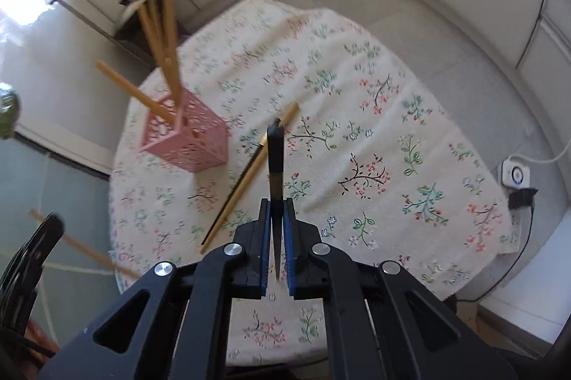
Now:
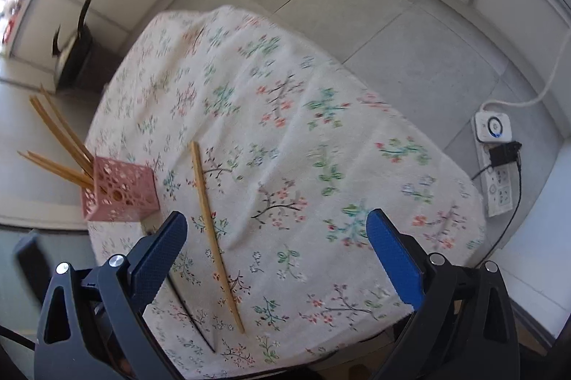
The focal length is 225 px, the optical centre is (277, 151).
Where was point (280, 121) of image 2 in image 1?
[378, 110]
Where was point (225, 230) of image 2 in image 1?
[305, 191]
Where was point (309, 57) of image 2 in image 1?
[403, 69]
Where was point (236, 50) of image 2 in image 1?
[341, 46]
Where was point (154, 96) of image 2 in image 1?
[246, 62]
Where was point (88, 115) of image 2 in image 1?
[134, 72]
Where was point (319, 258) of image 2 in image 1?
[392, 228]
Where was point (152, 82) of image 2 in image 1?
[245, 50]
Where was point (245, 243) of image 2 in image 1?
[323, 207]
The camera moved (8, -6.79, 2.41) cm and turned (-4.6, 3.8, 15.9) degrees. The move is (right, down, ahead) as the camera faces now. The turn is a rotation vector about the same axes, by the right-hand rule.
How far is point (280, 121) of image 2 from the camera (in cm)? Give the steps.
Same point in image 1: (378, 110)
Lens distortion: too large to triangulate
Depth ≈ 22.2 cm
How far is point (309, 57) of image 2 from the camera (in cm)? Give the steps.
Same point in image 1: (403, 69)
Lens distortion: too large to triangulate
Depth ≈ 22.8 cm
